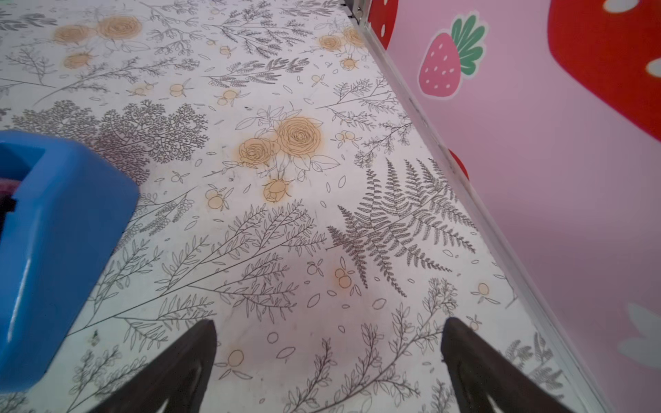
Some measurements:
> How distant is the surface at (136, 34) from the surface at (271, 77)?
14.5 cm.
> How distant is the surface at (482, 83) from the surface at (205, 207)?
27.6 cm.
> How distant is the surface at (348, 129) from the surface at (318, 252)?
11.7 cm.
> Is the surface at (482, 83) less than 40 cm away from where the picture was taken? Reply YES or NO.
YES.
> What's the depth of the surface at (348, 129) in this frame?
22.3 cm.
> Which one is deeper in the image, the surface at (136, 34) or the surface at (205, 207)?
The surface at (136, 34).
